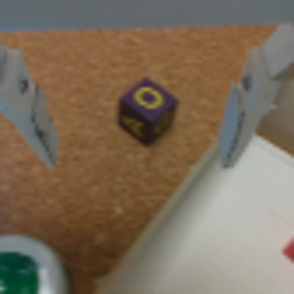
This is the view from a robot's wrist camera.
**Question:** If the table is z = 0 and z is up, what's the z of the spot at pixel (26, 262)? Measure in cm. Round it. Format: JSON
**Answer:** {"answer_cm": 4}

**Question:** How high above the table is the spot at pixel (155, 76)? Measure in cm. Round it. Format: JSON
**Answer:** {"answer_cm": 0}

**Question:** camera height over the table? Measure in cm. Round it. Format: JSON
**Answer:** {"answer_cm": 26}

